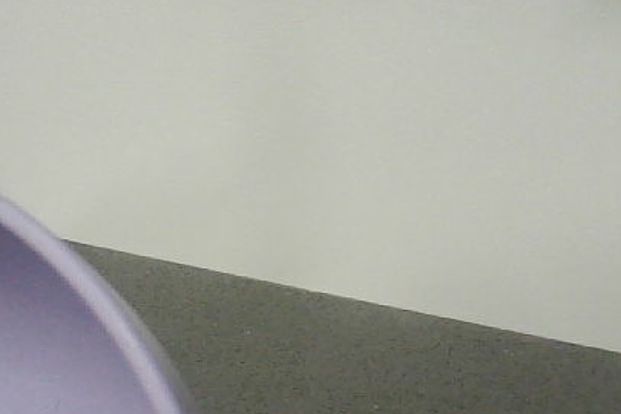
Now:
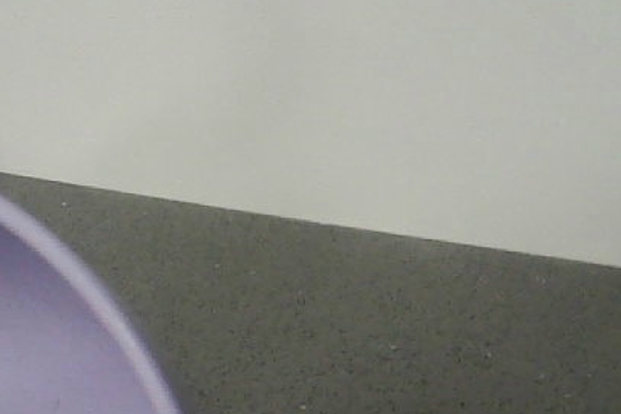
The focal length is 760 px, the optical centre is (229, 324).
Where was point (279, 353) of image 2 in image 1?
[272, 407]
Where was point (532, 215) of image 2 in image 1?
[503, 293]
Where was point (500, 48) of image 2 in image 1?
[478, 146]
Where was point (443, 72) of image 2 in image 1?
[427, 163]
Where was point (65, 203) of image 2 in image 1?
hidden
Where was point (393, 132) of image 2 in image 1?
[380, 213]
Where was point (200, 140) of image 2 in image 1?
[203, 208]
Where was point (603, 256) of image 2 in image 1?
[565, 334]
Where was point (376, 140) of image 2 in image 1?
[365, 218]
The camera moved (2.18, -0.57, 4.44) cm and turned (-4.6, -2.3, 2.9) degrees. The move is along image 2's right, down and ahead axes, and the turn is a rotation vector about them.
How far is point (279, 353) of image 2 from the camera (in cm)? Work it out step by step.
Same point in image 1: (272, 407)
Lens distortion: small
Without the rotation = (272, 407) rotated by (4.6, 2.3, -2.9) degrees = (305, 343)
Disparity in x = 305 - 279 = 26 px
Pixels from centre = 305 - 229 = 76 px
Depth = (focal length × move right - pixels from centre × move ahead) / disparity = (760 × 2.18 - 76 × 4.44) / 26 = (1656.8 - 337.44) / 26 = 1319.36 / 26 = 50.7 cm
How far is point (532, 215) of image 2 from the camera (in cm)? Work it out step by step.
Same point in image 1: (503, 293)
Lens distortion: small
Without the rotation = (503, 293) rotated by (4.6, 2.3, -2.9) degrees = (537, 216)
Disparity in x = 537 - 532 = 5 px, too small to triangulate
Estimated depth ≈ 56.2 cm
